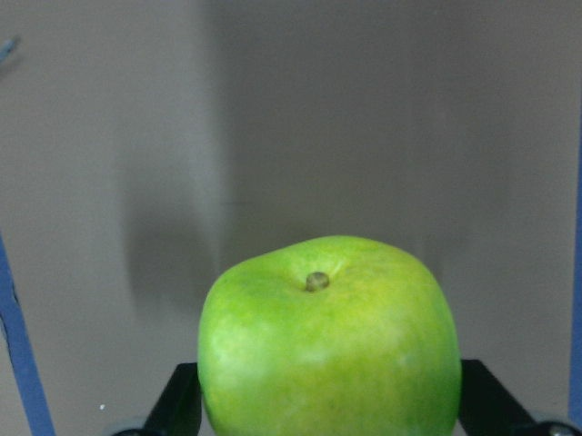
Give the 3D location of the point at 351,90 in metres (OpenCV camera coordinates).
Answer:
(0.021, -0.047, 0.152)

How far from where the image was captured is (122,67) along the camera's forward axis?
0.144m

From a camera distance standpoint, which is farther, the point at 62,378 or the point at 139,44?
the point at 62,378

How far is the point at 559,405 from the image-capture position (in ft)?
0.621

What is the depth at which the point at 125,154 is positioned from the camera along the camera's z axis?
0.151 m

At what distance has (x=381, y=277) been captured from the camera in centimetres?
13.2

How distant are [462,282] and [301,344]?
0.290ft

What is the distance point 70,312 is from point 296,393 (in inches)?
4.01

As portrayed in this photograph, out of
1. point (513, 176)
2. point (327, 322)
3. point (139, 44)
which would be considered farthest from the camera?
point (513, 176)

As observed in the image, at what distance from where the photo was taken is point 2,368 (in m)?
0.167

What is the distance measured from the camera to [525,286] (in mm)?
174

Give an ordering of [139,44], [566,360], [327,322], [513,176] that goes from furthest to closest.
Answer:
[566,360]
[513,176]
[139,44]
[327,322]

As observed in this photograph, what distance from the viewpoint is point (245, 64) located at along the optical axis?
0.482 ft

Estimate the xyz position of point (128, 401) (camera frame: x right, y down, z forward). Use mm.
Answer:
(-68, 75, 173)

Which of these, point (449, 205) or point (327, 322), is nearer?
point (327, 322)

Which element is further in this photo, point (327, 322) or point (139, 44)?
point (139, 44)

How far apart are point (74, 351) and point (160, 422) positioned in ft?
0.249

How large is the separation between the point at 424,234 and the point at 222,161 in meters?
0.083

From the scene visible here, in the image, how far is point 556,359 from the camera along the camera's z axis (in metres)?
0.184

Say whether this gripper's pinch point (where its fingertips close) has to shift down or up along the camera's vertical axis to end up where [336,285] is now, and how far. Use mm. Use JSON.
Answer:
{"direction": "up", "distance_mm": 37}

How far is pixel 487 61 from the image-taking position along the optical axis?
0.500 feet

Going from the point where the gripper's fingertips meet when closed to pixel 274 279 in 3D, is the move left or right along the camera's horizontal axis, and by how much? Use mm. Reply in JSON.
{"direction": "left", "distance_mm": 19}

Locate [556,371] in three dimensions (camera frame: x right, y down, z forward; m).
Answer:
(0.116, 0.067, 0.185)

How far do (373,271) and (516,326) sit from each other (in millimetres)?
87

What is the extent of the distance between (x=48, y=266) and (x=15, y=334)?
0.033 meters

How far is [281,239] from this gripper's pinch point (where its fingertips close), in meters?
0.053

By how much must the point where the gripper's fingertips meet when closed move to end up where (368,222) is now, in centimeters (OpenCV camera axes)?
(1.7, -5.7, 0.3)
